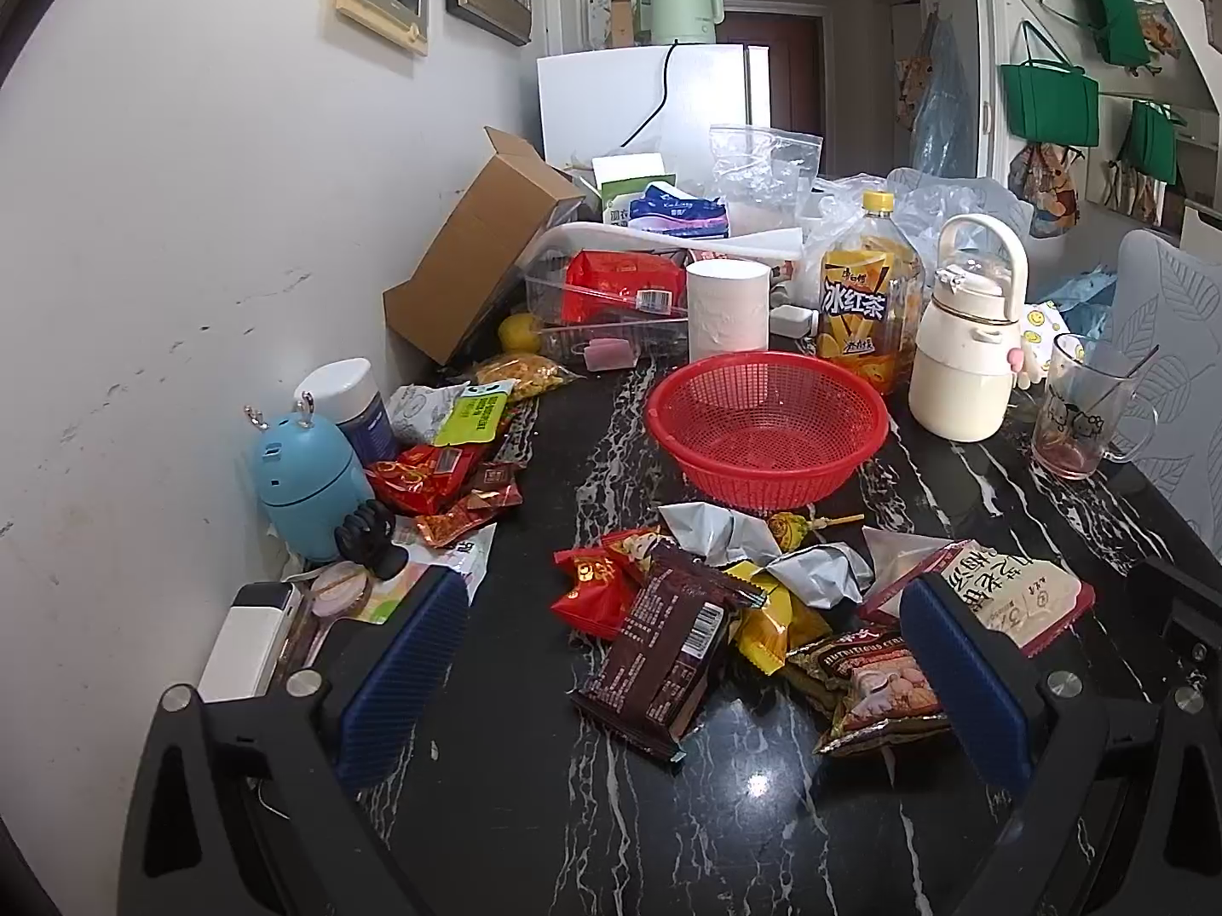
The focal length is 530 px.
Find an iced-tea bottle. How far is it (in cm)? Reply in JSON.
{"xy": [861, 307], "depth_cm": 46.1}
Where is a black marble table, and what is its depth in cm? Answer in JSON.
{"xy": [682, 850], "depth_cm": 17.4}
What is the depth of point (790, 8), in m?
2.82
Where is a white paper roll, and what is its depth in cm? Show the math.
Pixel: (725, 309)
Endpoints: (688, 311), (769, 308)
Apparent size = sqrt((769 - 688)^2 + (311 - 308)^2) = 81 px
True size ≈ 7.2 cm
Depth = focal length * true size / apparent size = 530 * 7.2 / 81 = 47.1 cm
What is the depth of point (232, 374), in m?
0.28
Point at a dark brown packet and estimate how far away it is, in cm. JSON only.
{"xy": [664, 649], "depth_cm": 23.1}
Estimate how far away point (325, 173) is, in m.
0.38
